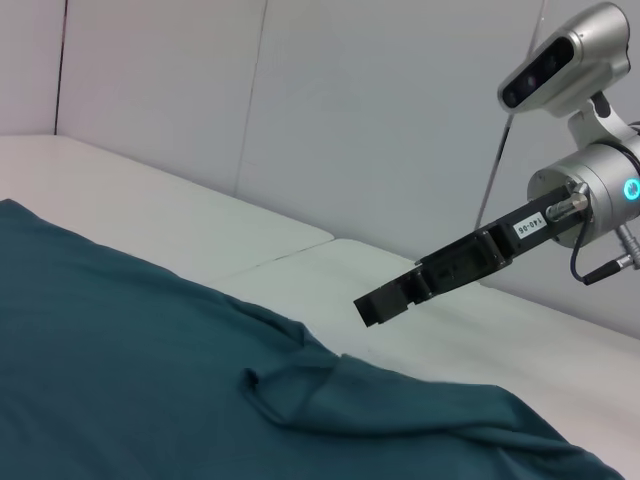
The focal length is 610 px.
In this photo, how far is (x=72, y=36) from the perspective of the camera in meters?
1.05

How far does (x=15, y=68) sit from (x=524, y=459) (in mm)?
957

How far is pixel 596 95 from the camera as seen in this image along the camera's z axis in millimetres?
486

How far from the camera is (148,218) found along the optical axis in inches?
30.33

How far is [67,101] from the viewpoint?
1.09 meters

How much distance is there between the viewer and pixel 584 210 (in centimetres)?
43.0

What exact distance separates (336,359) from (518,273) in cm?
39.7

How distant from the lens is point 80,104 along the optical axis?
1.08 m

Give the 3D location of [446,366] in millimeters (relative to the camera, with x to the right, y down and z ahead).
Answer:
(119, 110, 549)

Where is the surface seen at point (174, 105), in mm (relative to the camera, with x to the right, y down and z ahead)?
(-225, -225, 992)

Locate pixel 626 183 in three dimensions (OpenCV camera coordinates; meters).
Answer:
(0.223, -0.043, 0.440)

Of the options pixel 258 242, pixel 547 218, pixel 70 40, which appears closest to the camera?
pixel 547 218

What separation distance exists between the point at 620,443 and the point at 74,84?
0.98 m

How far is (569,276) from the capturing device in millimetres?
769

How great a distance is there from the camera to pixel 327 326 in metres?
0.57

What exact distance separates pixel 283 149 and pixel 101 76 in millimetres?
370

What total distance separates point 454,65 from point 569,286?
1.034 ft

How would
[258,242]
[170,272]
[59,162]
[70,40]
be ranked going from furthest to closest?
[70,40] > [59,162] > [258,242] > [170,272]

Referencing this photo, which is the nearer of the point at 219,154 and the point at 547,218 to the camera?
the point at 547,218

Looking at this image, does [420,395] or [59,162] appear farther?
[59,162]

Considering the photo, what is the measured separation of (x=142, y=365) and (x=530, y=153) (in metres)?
0.55

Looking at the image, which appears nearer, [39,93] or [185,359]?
[185,359]

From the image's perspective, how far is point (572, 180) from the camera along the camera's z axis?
43.7cm
